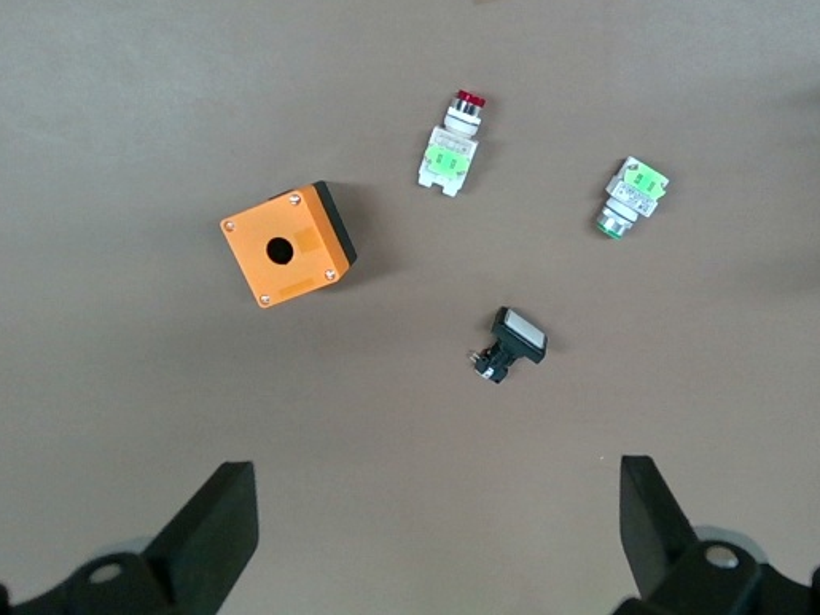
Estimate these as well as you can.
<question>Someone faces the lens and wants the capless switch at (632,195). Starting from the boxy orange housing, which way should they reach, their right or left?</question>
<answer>left</answer>
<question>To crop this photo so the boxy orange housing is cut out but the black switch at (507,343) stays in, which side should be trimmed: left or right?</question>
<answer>left</answer>
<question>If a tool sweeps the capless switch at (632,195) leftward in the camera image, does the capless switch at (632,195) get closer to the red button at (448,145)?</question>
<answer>yes</answer>
